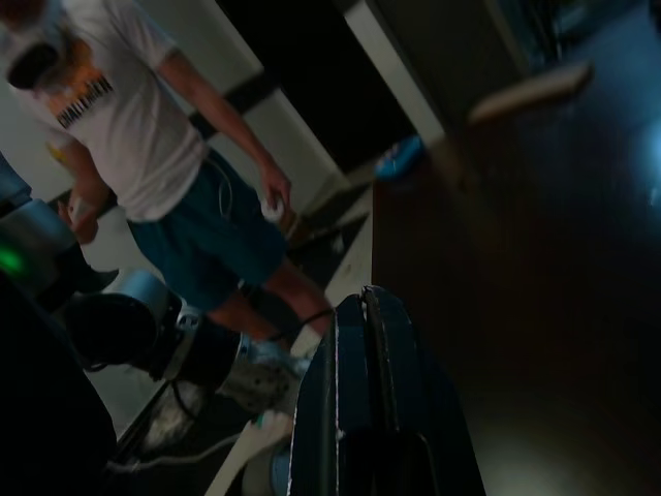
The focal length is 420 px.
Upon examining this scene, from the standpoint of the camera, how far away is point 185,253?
1160 millimetres

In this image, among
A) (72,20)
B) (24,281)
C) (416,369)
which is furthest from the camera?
(72,20)

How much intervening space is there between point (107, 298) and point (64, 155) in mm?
1048

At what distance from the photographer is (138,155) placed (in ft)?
3.52

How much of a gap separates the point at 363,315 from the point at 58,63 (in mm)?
1224

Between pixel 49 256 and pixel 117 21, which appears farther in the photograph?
pixel 117 21

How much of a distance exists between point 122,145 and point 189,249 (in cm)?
31.6

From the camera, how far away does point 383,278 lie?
1.211 feet

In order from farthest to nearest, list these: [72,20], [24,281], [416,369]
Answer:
[72,20]
[24,281]
[416,369]

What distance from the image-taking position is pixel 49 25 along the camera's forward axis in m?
0.99

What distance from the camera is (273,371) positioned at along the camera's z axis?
39.2cm

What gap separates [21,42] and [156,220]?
0.50 metres

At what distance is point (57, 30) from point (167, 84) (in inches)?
10.22

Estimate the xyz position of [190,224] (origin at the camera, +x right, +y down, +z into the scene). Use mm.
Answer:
(-375, -46, 1129)

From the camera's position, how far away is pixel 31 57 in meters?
1.00

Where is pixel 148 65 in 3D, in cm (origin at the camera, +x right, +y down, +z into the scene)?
(-47.1, -45.5, 108.4)

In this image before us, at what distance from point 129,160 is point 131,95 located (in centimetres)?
16.1

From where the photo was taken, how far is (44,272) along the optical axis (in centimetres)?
29.4

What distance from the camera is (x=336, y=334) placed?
8.4 centimetres

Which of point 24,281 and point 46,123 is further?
point 46,123

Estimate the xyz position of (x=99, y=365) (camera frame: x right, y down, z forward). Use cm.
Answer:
(-17.2, 9.2, 31.2)

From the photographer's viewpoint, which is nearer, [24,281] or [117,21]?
[24,281]

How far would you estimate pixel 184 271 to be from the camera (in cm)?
117.1
